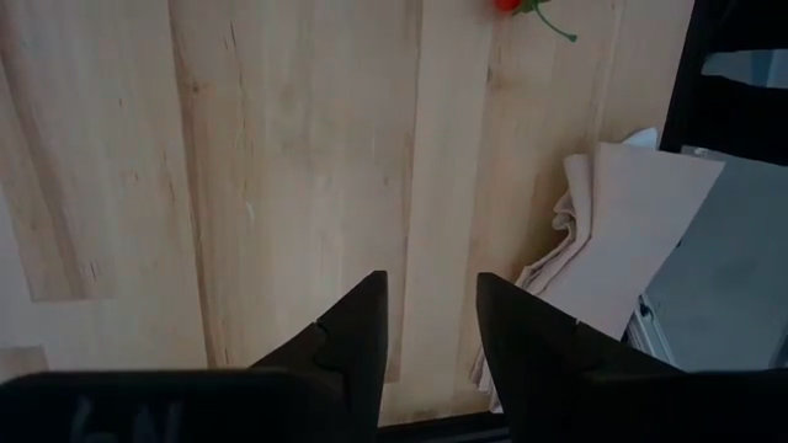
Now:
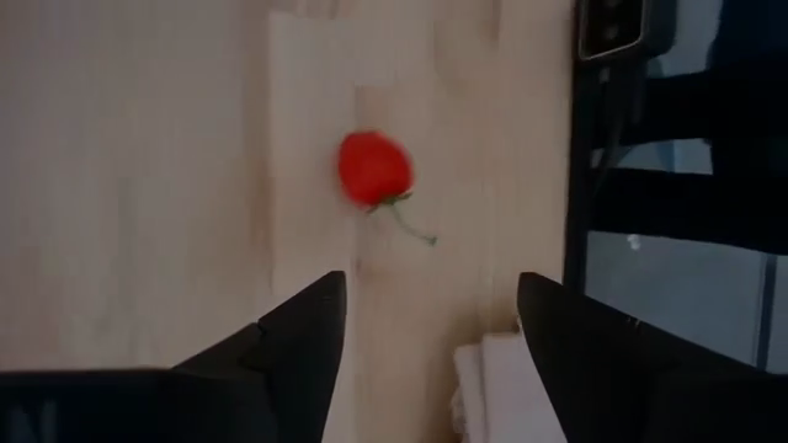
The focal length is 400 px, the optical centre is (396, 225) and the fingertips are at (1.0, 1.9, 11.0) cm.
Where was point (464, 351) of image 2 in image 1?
[576, 159]
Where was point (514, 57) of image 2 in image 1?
out of view
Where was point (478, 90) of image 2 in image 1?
out of view
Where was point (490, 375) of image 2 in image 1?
[600, 177]
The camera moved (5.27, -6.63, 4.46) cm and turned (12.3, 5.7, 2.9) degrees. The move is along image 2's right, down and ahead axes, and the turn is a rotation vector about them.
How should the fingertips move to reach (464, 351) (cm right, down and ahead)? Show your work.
Match in image 1: (576, 159)
Lens distortion: small
Corrected for the turn = (576, 159) rotated by (-12.3, -5.7, -2.9) degrees = (527, 239)
Shift in y = 239 - 351 = -112 px
Pixels from centre = 239 - 225 = 14 px
Depth = (focal length * move down - pixels from centre * move ahead) / shift = (400 * (-6.63) - 14 * 4.46) / (-112) = (-2652 - 62.44) / (-112) = -2714.44 / (-112) = 24.2 cm
Right of the camera = (x - centre x) * depth / focal length = (464 - 396) * 24.2 / 400 = 4.1 cm
Down from the camera = (y - centre y) * depth / focal length = (351 - 225) * 24.2 / 400 = 7.6 cm
From the fingertips = (right, down, depth) - fingertips = (4.1, 7.6, 24.2) - (1.0, 1.9, 11.0) = (3.1, 5.7, 13.2) cm
Between the fingers? no
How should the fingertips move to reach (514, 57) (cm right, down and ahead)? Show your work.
Match in image 1: out of view, so can't triangulate
Depth: about 25.8 cm
Right of the camera = (x - centre x) * depth / focal length = (514 - 396) * 25.8 / 400 = 7.6 cm
Down from the camera = (y - centre y) * depth / focal length = (57 - 225) * 25.8 / 400 = -10.8 cm
From the fingertips = (right, down, depth) - fingertips = (7.6, -10.8, 25.8) - (1.0, 1.9, 11.0) = (6.6, -12.7, 14.8) cm
Between the fingers? no
